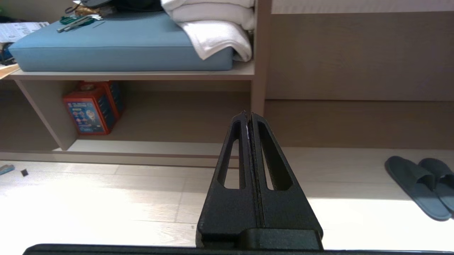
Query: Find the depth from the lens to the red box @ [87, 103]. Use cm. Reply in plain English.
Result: Relative to the camera, the red box @ [87, 103] sits at a depth of 94.2cm.
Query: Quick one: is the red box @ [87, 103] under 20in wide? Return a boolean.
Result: true
